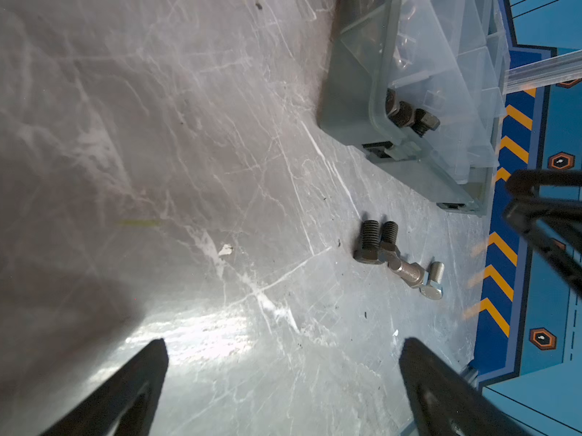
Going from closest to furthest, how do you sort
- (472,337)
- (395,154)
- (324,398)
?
1. (395,154)
2. (324,398)
3. (472,337)

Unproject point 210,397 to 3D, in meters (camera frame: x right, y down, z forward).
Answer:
(-0.044, 0.091, 0.134)

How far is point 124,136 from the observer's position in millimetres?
97

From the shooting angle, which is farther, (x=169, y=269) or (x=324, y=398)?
(x=324, y=398)

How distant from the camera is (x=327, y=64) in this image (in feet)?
0.566

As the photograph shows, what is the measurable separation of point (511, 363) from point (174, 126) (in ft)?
2.832

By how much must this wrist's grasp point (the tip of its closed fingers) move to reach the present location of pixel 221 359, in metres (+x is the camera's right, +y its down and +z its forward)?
(-0.035, 0.024, 0.042)

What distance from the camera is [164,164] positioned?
0.353ft

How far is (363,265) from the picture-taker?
0.229 meters

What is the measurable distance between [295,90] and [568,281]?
19.4 centimetres

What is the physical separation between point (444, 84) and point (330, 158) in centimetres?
10.8

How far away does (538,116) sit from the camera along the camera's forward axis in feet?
2.099

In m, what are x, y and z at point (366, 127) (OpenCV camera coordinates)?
(0.043, -0.049, 0.141)

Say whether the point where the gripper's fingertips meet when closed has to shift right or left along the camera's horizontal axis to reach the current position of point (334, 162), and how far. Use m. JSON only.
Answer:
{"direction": "right", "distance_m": 0.036}

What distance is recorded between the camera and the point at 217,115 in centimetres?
12.2

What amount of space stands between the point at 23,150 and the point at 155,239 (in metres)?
0.051

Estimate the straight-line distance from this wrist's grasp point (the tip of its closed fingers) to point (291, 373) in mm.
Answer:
97

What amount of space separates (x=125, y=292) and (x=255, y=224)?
69 mm

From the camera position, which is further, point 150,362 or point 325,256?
point 325,256

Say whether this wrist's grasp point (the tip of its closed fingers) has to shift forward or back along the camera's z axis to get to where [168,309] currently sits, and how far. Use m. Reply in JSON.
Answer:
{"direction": "forward", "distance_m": 0.020}

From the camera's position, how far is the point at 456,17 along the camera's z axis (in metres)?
0.180

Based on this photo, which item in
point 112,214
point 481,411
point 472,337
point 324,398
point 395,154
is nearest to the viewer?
point 481,411

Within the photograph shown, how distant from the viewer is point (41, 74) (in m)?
0.079

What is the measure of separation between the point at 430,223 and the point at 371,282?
157 mm

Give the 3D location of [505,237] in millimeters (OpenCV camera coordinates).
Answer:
(559, 47, 654)

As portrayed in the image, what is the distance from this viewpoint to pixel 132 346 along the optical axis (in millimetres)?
106

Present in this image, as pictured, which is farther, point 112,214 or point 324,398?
point 324,398
